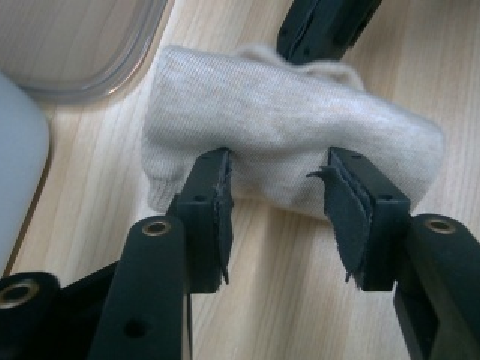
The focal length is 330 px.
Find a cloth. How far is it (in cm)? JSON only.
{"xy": [252, 104], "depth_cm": 9.7}
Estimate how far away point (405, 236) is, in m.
0.07
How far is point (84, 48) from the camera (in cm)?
16.0
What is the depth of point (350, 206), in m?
0.09
